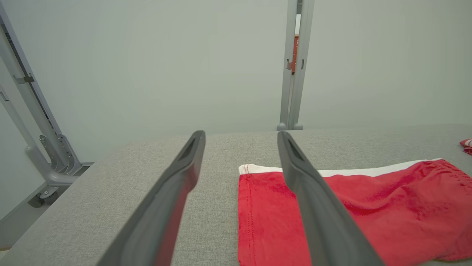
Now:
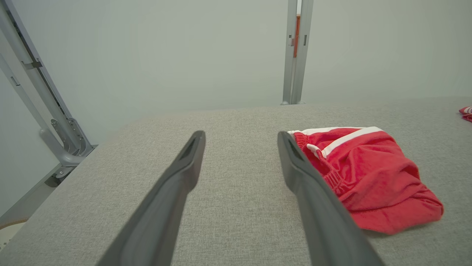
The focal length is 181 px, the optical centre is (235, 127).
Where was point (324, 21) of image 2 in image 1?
[321, 46]
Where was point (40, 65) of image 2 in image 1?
[32, 80]
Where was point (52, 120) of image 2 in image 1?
[41, 136]
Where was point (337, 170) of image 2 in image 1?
hidden
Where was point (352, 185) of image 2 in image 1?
hidden
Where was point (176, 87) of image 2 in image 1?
[172, 107]
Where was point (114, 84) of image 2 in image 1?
[108, 102]
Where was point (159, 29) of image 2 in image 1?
[157, 49]
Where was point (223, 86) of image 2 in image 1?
[220, 107]
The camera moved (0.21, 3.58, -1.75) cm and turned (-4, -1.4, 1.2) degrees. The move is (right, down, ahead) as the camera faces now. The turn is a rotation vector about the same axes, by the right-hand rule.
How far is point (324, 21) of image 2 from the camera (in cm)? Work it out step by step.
Match in image 1: (321, 46)
Lens distortion: small
Corrected for the turn = (321, 46) rotated by (4, 1.4, -1.2) degrees = (328, 27)
Disparity in y = 27 - 21 = 6 px, too small to triangulate
Estimated depth: about 62.0 cm
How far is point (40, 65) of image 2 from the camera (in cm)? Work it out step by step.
Match in image 1: (32, 80)
Lens distortion: too large to triangulate
Estimated depth: about 68.4 cm
